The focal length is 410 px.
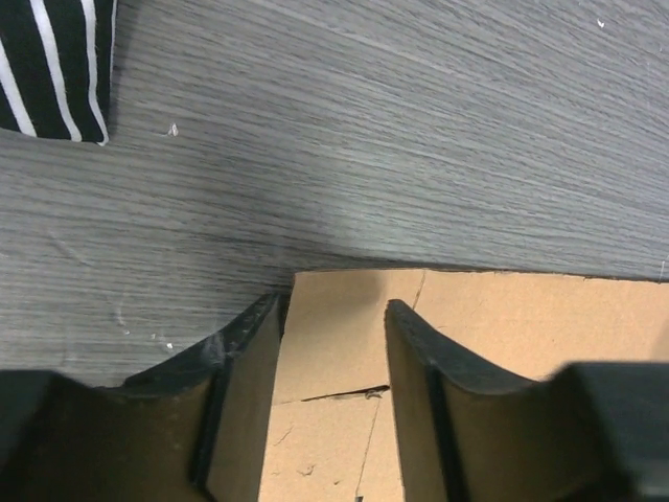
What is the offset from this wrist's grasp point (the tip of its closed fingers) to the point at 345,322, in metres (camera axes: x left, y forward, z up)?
(-0.006, 0.014, -0.011)

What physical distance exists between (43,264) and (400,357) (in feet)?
0.351

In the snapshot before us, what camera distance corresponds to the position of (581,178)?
0.188 metres

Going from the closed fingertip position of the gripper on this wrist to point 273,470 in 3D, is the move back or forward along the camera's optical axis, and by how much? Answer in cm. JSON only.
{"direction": "forward", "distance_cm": 2.6}

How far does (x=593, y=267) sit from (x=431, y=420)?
181 millimetres

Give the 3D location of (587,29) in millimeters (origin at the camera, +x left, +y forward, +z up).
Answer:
(-103, 164, 90)

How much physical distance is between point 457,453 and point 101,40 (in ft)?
0.377

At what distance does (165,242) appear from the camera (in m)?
0.130

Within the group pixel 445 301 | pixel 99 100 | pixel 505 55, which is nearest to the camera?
pixel 99 100

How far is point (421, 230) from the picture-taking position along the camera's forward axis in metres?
0.165

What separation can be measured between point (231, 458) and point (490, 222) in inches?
5.56

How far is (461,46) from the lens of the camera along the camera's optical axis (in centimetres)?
14.6

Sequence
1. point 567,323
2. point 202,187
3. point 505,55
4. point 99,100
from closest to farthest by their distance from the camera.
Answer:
point 99,100 < point 202,187 < point 505,55 < point 567,323

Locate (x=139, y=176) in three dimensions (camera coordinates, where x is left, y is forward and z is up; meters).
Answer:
(0.058, 0.122, 0.023)

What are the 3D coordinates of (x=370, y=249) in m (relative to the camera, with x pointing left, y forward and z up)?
(-0.014, 0.159, 0.001)

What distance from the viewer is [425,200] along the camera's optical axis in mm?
161

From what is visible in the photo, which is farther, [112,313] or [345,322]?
[345,322]

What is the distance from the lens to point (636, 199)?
0.207 meters

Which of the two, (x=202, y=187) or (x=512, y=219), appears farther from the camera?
(x=512, y=219)

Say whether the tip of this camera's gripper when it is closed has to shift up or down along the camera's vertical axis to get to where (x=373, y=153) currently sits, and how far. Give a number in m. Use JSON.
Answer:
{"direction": "up", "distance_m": 0.053}

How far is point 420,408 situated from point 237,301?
0.270ft

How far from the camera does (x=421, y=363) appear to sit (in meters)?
0.085

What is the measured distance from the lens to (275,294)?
0.143m

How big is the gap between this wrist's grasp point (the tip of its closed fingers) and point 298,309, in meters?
0.013

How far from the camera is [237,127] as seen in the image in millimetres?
127

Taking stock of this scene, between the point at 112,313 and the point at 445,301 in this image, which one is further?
the point at 445,301

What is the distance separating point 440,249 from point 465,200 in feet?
0.074
